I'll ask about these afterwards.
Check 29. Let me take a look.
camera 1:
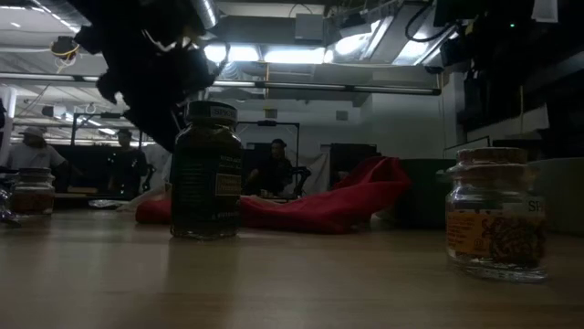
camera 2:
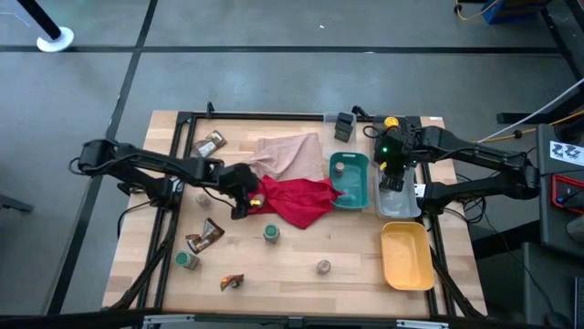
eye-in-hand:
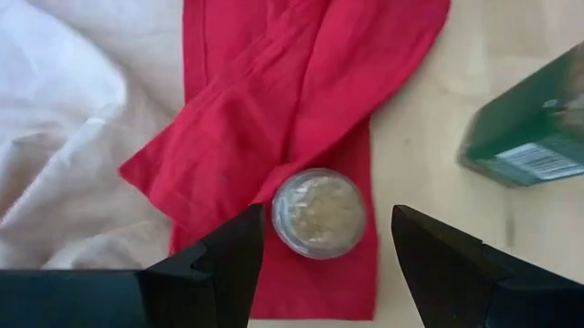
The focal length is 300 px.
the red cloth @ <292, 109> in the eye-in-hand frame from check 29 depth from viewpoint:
7.1 inches
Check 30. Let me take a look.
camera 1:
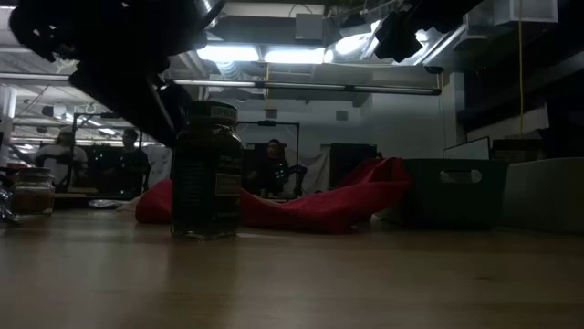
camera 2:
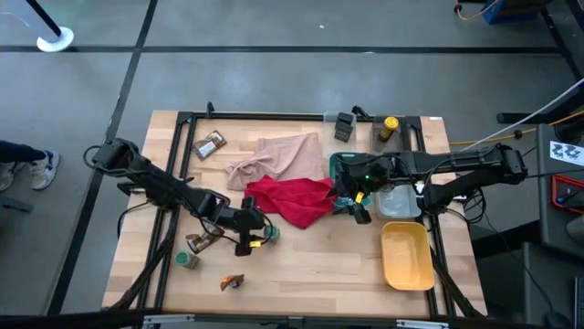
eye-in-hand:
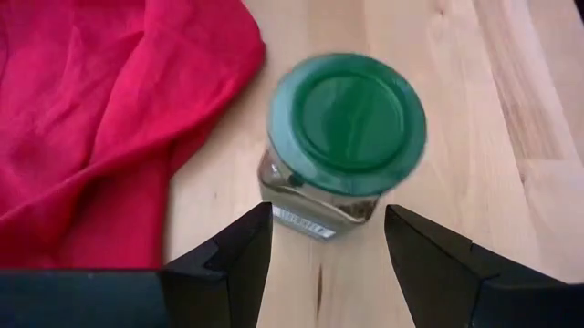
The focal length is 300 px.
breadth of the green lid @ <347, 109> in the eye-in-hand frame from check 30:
1.7 inches
